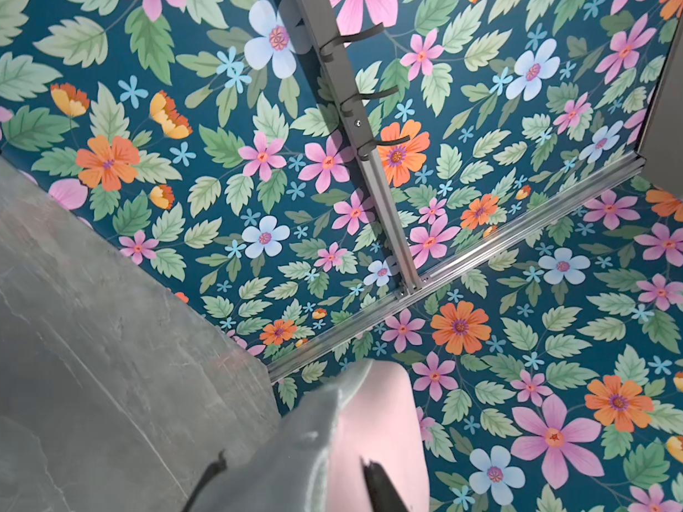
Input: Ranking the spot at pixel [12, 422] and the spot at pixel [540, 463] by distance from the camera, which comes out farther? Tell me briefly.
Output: Farther: the spot at pixel [540, 463]
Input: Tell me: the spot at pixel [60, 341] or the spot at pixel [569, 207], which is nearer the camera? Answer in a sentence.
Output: I'd say the spot at pixel [60, 341].
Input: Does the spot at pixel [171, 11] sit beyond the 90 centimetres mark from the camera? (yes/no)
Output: no
